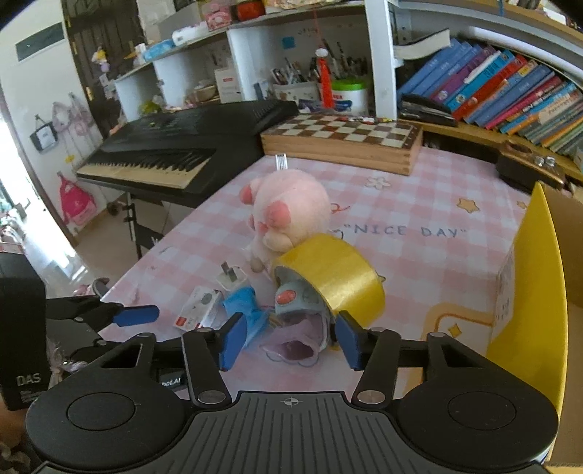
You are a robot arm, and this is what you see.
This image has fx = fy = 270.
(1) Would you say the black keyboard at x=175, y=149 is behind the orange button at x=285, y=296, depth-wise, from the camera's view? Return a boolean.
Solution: True
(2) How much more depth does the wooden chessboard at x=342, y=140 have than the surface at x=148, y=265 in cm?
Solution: Depth difference is 7.9 centimetres.
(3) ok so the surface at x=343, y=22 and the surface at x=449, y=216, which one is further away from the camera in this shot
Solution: Probably the surface at x=343, y=22.
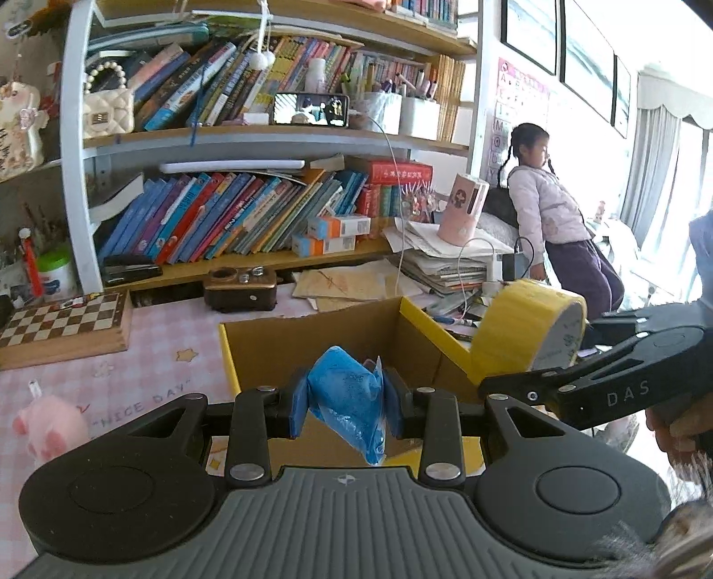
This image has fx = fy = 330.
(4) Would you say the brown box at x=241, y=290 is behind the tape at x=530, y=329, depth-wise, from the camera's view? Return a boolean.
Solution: True
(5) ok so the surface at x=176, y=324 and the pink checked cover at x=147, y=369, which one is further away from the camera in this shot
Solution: Probably the surface at x=176, y=324.
